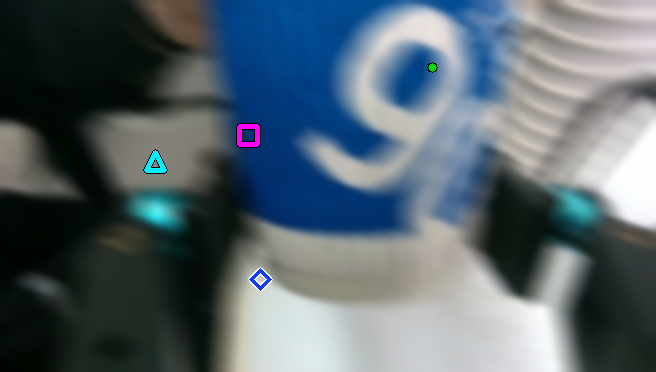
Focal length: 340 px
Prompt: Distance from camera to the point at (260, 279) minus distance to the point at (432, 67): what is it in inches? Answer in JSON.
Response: {"result_in": 7.6}

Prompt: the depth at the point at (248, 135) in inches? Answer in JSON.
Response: {"result_in": 3.0}

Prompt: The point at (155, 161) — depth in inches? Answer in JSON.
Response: {"result_in": 48.8}

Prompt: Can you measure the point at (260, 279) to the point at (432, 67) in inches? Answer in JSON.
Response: {"result_in": 8.9}

